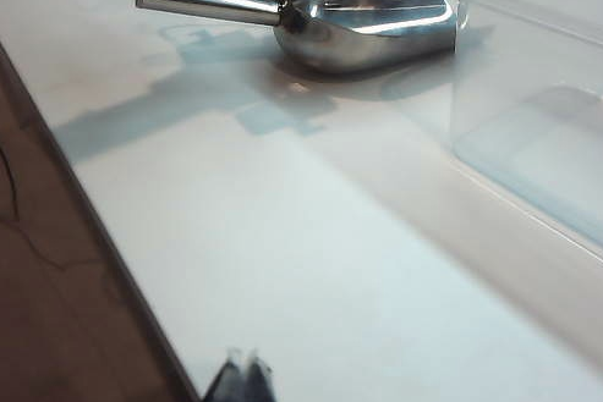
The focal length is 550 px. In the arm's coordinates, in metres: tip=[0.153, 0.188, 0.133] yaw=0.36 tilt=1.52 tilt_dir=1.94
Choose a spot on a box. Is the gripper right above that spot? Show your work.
Box: pixel (565, 87)
Spot straight below the gripper: below the picture
Error right in the picture: about 0.134 m
Error up in the picture: about 0.189 m
Picture right, in the arm's axes = (cos(yaw), sin(yaw)) = (cos(0.36), sin(0.36)) = (0.936, 0.352)
Picture up, in the arm's axes = (-sin(yaw), cos(yaw)) = (-0.352, 0.936)
Move = error right * picture right + error up * picture up = 0.134 * (0.936, 0.352) + 0.189 * (-0.352, 0.936) = (0.059, 0.224) m
New position = tip + move = (0.153, 0.188) + (0.059, 0.224) = (0.212, 0.412) m
Distance to move = sqrt(0.059^2 + 0.224^2) = 0.232 m
Lined up (within 0.02 m)? 0.232 >= 0.02, so no
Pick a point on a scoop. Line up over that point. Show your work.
Scoop: pixel (339, 26)
Spot straight below the gripper: below the picture
Error right in the picture: about 0.030 m
Error up in the picture: about 0.310 m
Picture right, in the arm's axes = (cos(yaw), sin(yaw)) = (cos(0.36), sin(0.36)) = (0.936, 0.352)
Picture up, in the arm's axes = (-sin(yaw), cos(yaw)) = (-0.352, 0.936)
Move = error right * picture right + error up * picture up = 0.030 * (0.936, 0.352) + 0.310 * (-0.352, 0.936) = (-0.081, 0.301) m
New position = tip + move = (0.153, 0.188) + (-0.081, 0.301) = (0.072, 0.489) m
Distance to move = sqrt((-0.081)^2 + 0.301^2) = 0.312 m
Lined up before moving (within 0.02 m)? 0.312 >= 0.02, so no
